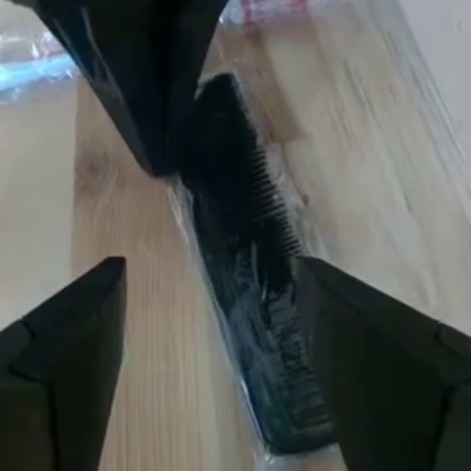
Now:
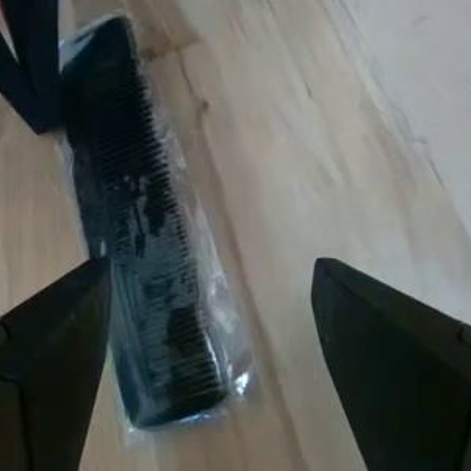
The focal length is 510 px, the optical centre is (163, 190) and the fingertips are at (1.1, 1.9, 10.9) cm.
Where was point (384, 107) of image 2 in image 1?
out of view
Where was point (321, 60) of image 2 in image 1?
[422, 177]
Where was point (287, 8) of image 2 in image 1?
[391, 122]
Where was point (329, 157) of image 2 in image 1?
[426, 273]
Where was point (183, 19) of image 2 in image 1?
[290, 114]
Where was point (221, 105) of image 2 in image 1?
[321, 203]
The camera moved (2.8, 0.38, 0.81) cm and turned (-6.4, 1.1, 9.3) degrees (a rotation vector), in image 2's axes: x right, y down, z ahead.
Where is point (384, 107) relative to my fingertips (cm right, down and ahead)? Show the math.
Same point in image 1: out of view, so can't triangulate
Depth by eye ≈ 13.7 cm
Right of the camera = (x − centre x) × depth ÷ focal length = (384 − 163) × 13.7 ÷ 510 = 5.9 cm
Down from the camera = (y − centre y) × depth ÷ focal length = (107 − 190) × 13.7 ÷ 510 = -2.2 cm
Offset = (right, down, depth) − fingertips = (5.9, -2.2, 13.7) − (1.1, 1.9, 10.9) = (4.8, -4.1, 2.8) cm
Between the fingers? no
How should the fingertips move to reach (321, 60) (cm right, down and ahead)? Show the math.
Same point in image 1: (422, 177)
Lens distortion: small
Without the rotation = (422, 177) rotated by (6.4, -1.1, -9.3) degrees = (403, 79)
Parallax in x = 403 − 321 = 82 px
Pixels from centre = 403 − 163 = 240 px
Depth = (focal length × move right − pixels from centre × move ahead) ÷ parallax = (510 × 2.8 − 240 × 0.81) ÷ 82 = (1428 − 194.4) ÷ 82 = 1233.6 ÷ 82 = 15.0 cm
Right of the camera = (x − centre x) × depth ÷ focal length = (321 − 163) × 15.0 ÷ 510 = 4.6 cm
Down from the camera = (y − centre y) × depth ÷ focal length = (60 − 190) × 15.0 ÷ 510 = -3.8 cm
Offset = (right, down, depth) − fingertips = (4.6, -3.8, 15.0) − (1.1, 1.9, 10.9) = (3.5, -5.7, 4.1) cm
Between the fingers? no
